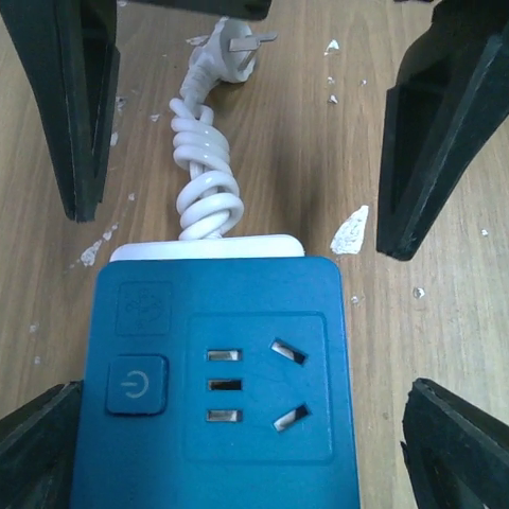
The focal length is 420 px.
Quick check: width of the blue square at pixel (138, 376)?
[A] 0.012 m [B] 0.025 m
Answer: A
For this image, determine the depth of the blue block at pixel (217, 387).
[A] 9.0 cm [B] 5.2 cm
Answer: A
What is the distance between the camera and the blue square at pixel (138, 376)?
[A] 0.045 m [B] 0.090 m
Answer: B
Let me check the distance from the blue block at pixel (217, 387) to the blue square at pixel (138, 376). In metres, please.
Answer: 0.017 m
